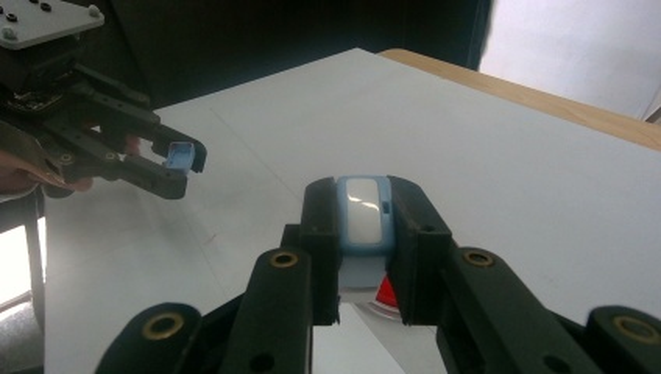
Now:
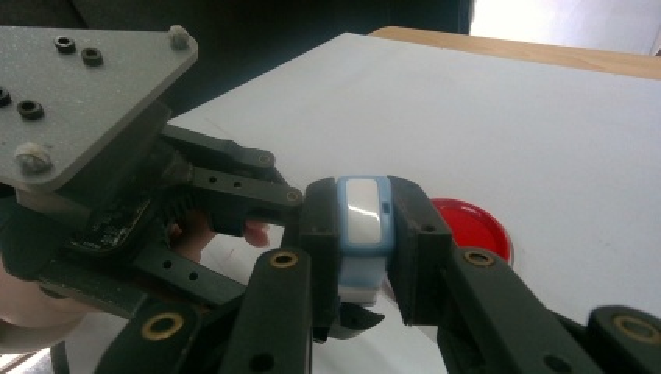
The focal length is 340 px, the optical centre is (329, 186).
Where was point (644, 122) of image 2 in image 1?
[609, 177]
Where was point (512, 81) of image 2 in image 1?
[500, 120]
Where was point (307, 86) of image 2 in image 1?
[311, 93]
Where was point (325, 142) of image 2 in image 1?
[317, 149]
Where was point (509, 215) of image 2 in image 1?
[472, 243]
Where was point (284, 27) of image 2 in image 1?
[300, 32]
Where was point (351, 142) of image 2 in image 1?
[342, 153]
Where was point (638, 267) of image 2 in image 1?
[575, 305]
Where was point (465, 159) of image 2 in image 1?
[443, 186]
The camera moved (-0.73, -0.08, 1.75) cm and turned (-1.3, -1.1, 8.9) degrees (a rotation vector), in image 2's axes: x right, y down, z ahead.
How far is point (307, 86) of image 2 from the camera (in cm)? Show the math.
Match in image 1: (311, 93)
Lens distortion: small
Corrected for the turn = (311, 93) rotated by (1.3, 1.1, -8.9) degrees = (303, 88)
Disparity in x = 303 − 307 = -4 px, too small to triangulate
Depth by eye ≈ 45.3 cm
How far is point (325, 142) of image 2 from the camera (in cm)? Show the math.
Match in image 1: (317, 149)
Lens distortion: small
Corrected for the turn = (317, 149) rotated by (1.3, 1.1, -8.9) degrees = (317, 143)
Disparity in x = 317 − 325 = -8 px, too small to triangulate
Depth by eye ≈ 34.5 cm
